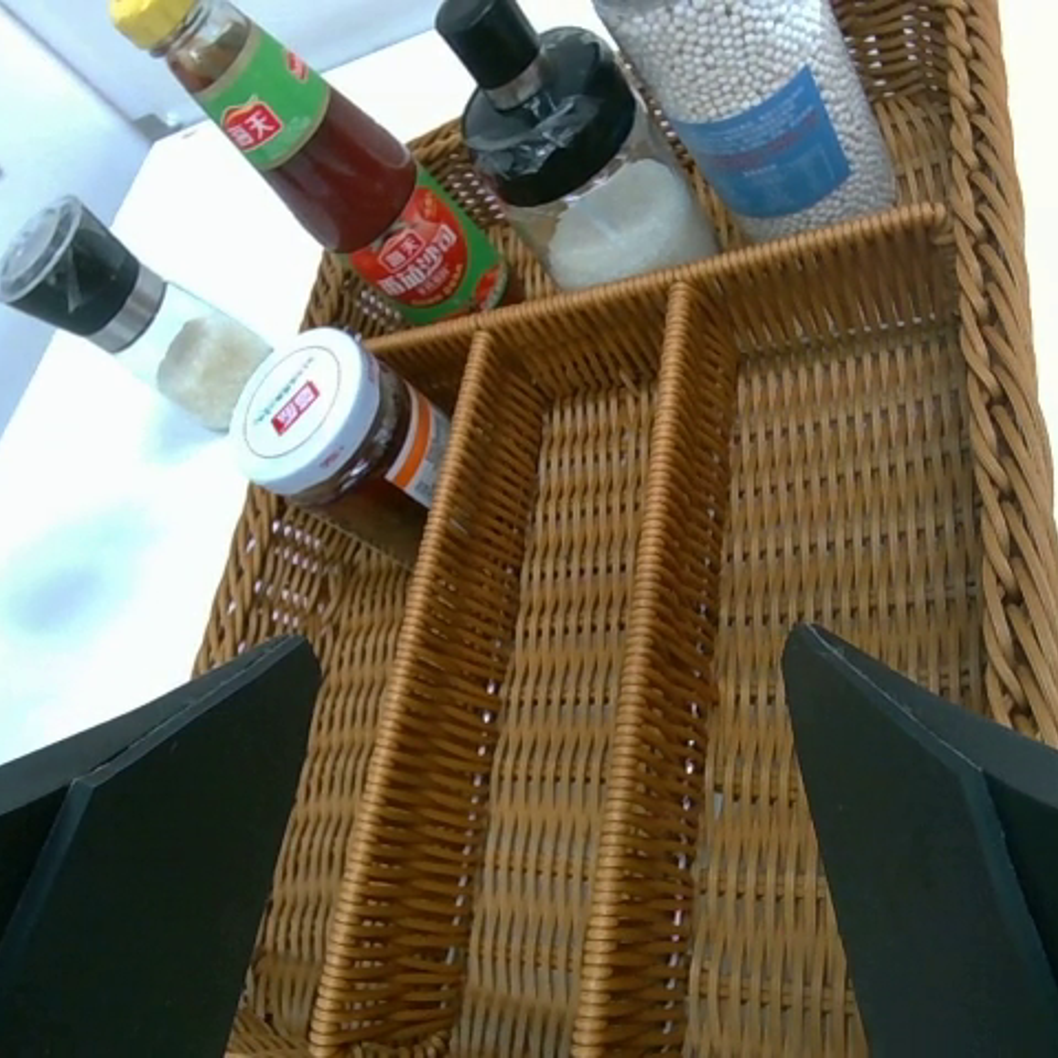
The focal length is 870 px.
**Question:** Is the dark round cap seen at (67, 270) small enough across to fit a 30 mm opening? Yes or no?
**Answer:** no

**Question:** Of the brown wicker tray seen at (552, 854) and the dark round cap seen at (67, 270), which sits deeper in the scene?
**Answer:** dark round cap

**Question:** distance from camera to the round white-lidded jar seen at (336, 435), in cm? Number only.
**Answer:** 28.6

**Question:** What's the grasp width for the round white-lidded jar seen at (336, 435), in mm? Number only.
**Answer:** 76

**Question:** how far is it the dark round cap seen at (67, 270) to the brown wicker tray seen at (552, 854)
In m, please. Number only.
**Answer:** 0.348

